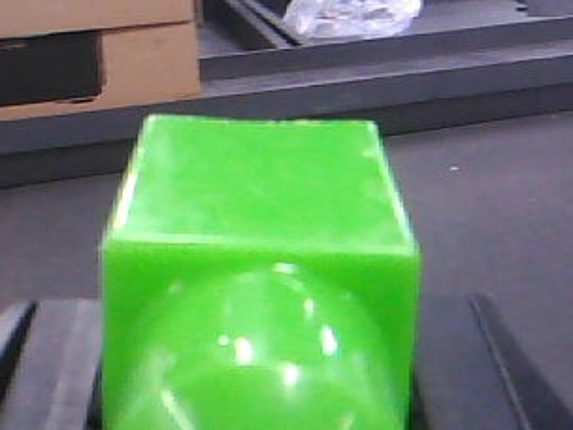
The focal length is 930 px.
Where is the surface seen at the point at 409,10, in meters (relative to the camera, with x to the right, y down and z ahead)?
(0.238, -0.392, 1.772)

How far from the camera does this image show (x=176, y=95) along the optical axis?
1.00m

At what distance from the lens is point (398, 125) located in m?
1.08

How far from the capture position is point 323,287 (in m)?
0.09

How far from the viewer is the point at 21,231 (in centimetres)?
88.8

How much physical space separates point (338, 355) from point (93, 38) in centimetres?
90.5

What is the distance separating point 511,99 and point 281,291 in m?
1.07

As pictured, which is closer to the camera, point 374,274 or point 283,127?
point 374,274

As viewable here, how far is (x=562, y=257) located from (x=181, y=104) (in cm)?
40.6

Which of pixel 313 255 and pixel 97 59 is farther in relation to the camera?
pixel 97 59

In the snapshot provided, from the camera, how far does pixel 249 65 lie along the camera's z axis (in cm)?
126.5

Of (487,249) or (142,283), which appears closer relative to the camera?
(142,283)

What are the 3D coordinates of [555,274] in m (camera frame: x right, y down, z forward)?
(0.226, 0.048, 0.817)

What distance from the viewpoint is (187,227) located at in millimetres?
95

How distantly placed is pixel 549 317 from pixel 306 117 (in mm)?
380

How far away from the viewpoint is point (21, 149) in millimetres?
938

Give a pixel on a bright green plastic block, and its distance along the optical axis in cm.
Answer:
[257, 398], 8.3 cm

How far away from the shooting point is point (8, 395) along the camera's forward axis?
0.321 feet
